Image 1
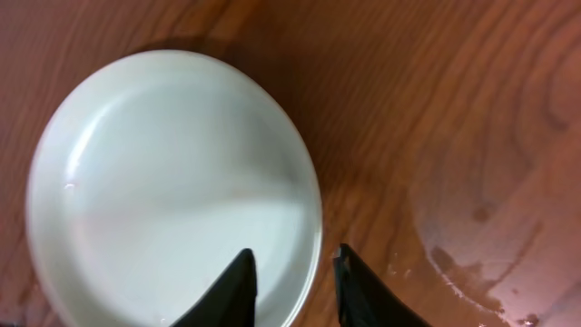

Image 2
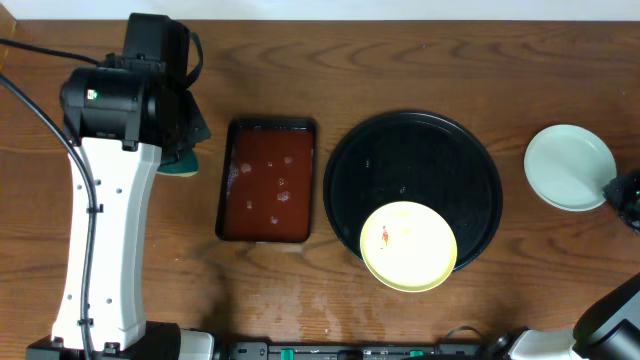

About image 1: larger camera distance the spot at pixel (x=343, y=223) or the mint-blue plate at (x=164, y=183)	The mint-blue plate at (x=164, y=183)
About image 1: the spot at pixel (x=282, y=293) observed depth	16.6cm
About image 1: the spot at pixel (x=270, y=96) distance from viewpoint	17.9cm
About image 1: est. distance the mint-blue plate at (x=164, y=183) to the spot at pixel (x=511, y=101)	20.3cm
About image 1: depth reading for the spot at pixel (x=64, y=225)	19.6cm
